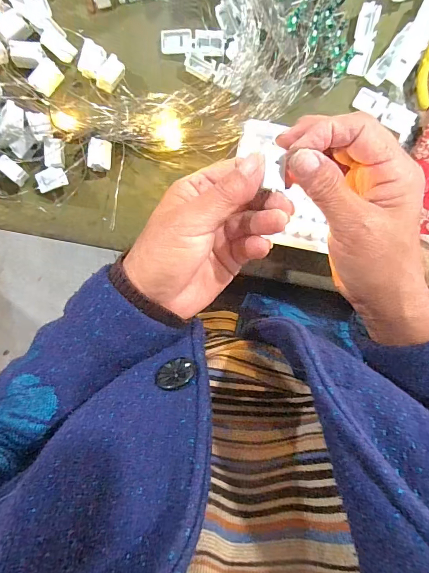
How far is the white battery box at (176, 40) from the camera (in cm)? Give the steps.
Edge pixels: (160, 41), (192, 41)
Real span ≈ 2.8 cm
Span in pixels = 192 − 160 = 32 px
Focal length ≈ 350 px
Distance from the camera = focal length × real span / span in pixels = 350 × 2.8 / 32 = 30.6 cm
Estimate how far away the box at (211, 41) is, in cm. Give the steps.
Edge pixels: (194, 42), (225, 42)
Real span ≈ 2.7 cm
Span in pixels = 225 − 194 = 31 px
Distance from the camera = focal length × real span / span in pixels = 350 × 2.7 / 31 = 30.5 cm
